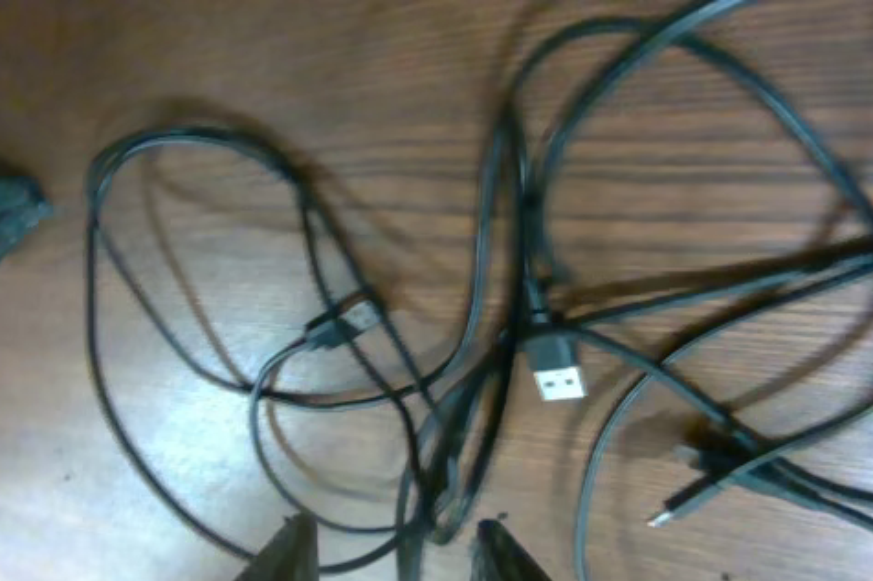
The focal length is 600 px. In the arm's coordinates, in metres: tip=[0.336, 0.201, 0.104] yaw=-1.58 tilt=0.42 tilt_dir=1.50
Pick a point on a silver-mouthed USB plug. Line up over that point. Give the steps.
Silver-mouthed USB plug: pixel (556, 382)
Going straight down, the gripper lands at: (545, 314)
Offset right in the picture ≈ 0.005 m
Offset up in the picture ≈ -0.023 m
Picture right, in the arm's axes = (cos(yaw), sin(yaw)) = (cos(-1.58), sin(-1.58)) = (-0.009, -1.000)
Picture up, in the arm's axes = (-sin(yaw), cos(yaw)) = (1.000, -0.009)
Move = offset right × picture right + offset up × picture up = 0.005 × (-0.009, -1.000) + (-0.023) × (1.000, -0.009) = (-0.023, -0.005) m
New position = tip + move = (0.336, 0.201) + (-0.023, -0.005) = (0.313, 0.196) m
Distance to move = √((-0.023)² + (-0.005)²) = 0.024 m
Already lined up (within 0.02 m)? 0.024 ≥ 0.02, so no
